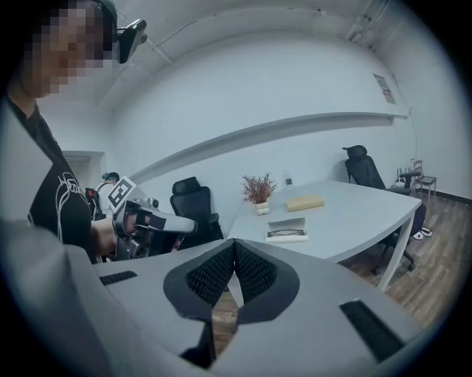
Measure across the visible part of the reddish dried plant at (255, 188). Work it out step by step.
Real span ≈ 22.4 cm
Edge pixels: (242, 190), (276, 187)
Apparent span = √((276 - 242)² + (190 - 187)²) = 34 px
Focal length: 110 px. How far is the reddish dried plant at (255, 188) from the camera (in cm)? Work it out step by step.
Depth = focal length · real span / apparent span = 110 · 22.4 / 34 = 72.5 cm
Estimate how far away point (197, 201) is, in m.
1.30
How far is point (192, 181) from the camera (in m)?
1.30
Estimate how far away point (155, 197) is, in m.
1.55
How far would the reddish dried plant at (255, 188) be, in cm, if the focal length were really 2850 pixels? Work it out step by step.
Depth = focal length · real span / apparent span = 2850 · 22.4 / 34 = 1877.6 cm
